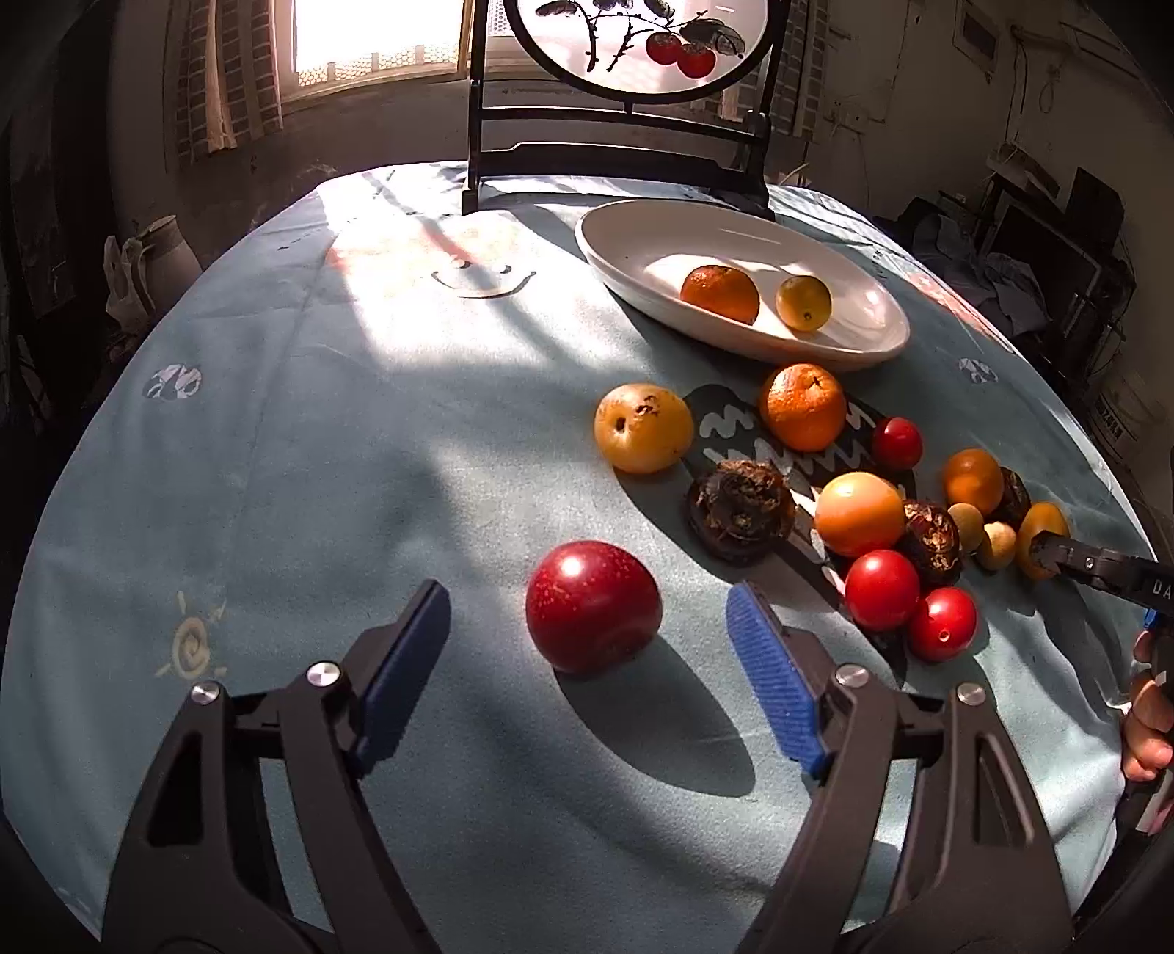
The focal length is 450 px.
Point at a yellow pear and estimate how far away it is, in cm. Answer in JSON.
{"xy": [643, 428], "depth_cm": 16.7}
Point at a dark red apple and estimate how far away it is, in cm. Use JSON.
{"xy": [593, 617], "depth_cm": 11.2}
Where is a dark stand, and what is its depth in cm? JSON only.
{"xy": [624, 158], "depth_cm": 44.2}
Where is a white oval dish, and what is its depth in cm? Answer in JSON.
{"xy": [632, 228], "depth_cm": 33.9}
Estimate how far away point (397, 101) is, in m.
0.725
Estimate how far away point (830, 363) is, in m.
0.216
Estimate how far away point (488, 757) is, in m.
0.109
